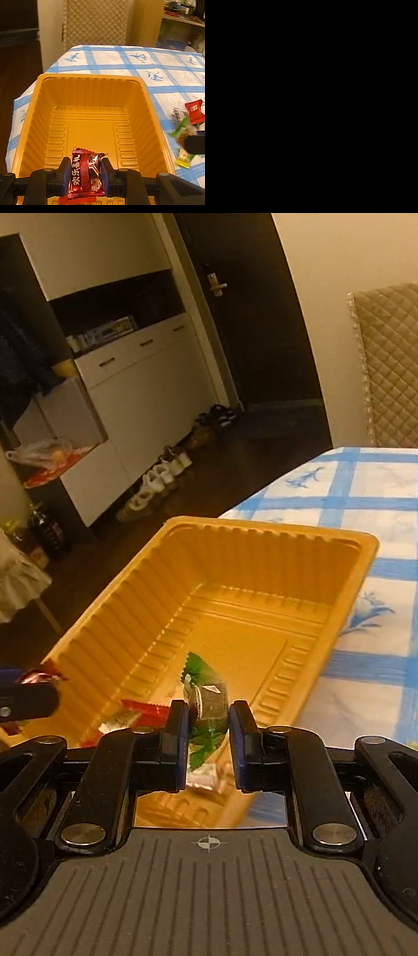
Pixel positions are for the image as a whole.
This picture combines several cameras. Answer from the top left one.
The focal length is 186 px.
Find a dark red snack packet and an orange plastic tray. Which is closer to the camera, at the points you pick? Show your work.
Dark red snack packet: pixel (85, 174), depth ≈ 14.7 cm
Orange plastic tray: pixel (154, 118), depth ≈ 29.4 cm
Comparison: 14.7 < 29.4
Answer: dark red snack packet
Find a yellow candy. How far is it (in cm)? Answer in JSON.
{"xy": [185, 159], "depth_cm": 30.1}
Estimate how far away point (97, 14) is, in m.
1.071
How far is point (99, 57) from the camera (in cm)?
56.1
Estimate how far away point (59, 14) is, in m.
1.220
